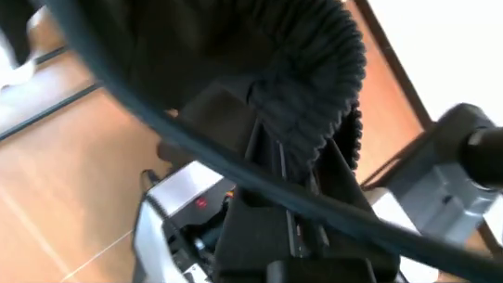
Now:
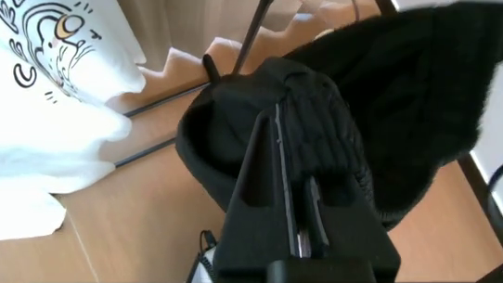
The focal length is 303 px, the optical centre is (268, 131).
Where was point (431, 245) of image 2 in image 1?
[373, 157]
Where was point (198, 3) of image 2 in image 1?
out of view
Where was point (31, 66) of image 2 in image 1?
out of view
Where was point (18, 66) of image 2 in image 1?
out of view
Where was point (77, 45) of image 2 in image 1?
out of view
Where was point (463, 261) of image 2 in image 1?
hidden
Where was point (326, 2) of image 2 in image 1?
out of view
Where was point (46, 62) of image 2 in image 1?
out of view
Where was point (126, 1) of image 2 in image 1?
out of view
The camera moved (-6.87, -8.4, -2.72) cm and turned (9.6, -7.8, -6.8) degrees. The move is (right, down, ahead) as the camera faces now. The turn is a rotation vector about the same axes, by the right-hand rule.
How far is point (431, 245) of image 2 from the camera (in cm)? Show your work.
Match in image 1: (373, 157)
Lens distortion: small
Corrected for the turn = (373, 157) rotated by (-9.6, 7.8, 6.8) degrees = (419, 229)
Shift in y = 229 - 245 = -16 px
Pixels from centre = 229 - 131 = 98 px
Depth = (focal length × move down - pixels from centre × move ahead) / shift = (303 × (-8.4) - 98 × (-2.72)) / (-16) = (-2545.2 - (-266.56)) / (-16) = -2278.64 / (-16) = 142.4 cm
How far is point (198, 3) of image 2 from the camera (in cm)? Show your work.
Match in image 1: out of view, so can't triangulate
Depth by eye ≈ 87.9 cm
